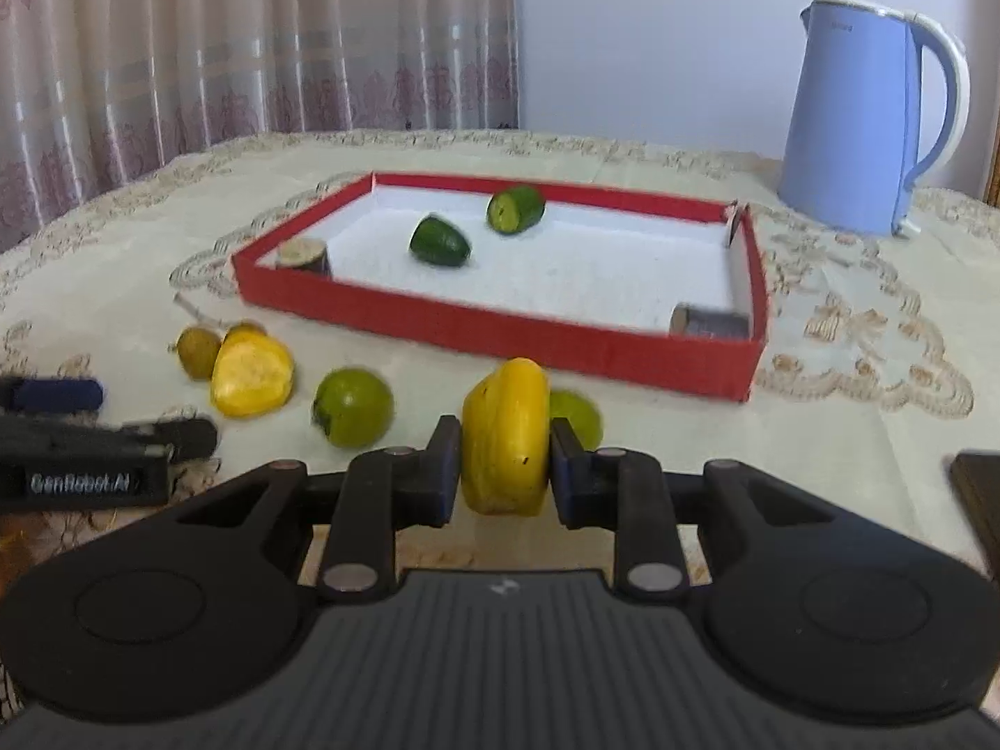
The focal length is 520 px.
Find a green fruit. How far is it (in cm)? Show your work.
Location: (353, 402)
Edge pixels: (352, 367), (352, 448)
Apparent size = 448 - 367 = 81 px
Real size: about 3.4 cm
Depth = focal length * real size / apparent size = 520 * 3.4 / 81 = 21.8 cm
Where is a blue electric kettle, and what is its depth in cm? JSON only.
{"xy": [849, 173], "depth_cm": 41.2}
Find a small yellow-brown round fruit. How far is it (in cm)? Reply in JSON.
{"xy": [198, 346], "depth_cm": 23.8}
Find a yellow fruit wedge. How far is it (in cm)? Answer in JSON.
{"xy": [504, 418], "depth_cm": 12.2}
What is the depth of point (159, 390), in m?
0.24
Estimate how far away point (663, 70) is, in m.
1.16
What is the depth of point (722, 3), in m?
0.99
